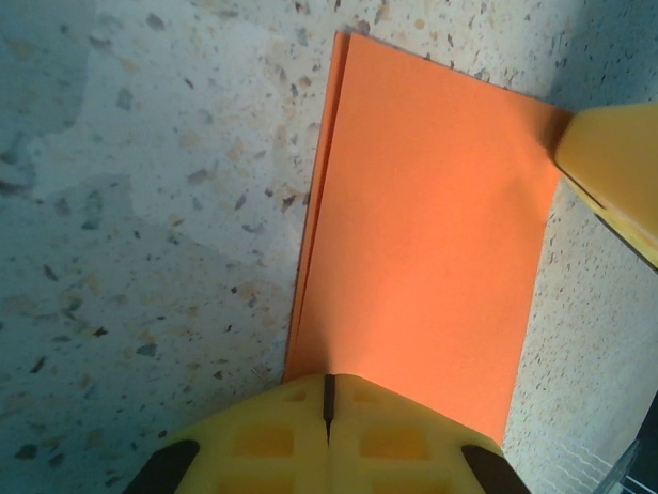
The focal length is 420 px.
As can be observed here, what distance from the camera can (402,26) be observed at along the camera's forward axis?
7.5cm

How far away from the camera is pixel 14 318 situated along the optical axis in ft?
0.166

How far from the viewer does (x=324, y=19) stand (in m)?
0.064

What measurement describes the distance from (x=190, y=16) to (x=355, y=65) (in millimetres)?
29

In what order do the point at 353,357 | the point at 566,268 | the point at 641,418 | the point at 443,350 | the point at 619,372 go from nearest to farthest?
the point at 353,357 < the point at 443,350 < the point at 566,268 < the point at 619,372 < the point at 641,418

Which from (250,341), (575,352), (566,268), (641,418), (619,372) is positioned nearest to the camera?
(250,341)

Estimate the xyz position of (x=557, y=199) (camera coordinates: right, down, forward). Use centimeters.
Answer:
(7.9, -1.6, 14.3)

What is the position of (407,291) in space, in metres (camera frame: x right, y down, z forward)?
(0.019, 0.011, 0.101)

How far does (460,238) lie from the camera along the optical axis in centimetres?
10.9

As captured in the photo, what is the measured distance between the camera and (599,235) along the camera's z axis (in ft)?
0.614

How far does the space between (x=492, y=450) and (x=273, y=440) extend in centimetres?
3.5

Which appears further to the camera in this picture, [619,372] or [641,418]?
[641,418]

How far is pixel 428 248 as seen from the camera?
3.99 inches

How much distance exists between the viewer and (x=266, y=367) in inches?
3.19

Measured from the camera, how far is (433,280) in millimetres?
107

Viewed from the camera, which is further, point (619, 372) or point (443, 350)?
point (619, 372)

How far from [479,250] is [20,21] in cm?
10.8

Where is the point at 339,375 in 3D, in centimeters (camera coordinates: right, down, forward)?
(0.2, 2.7, 8.8)

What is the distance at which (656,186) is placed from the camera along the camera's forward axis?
91 millimetres

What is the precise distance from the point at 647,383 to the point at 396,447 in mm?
536

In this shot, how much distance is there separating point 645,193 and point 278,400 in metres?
0.091

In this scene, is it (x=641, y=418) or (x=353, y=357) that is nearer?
(x=353, y=357)

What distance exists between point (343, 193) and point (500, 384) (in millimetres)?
125
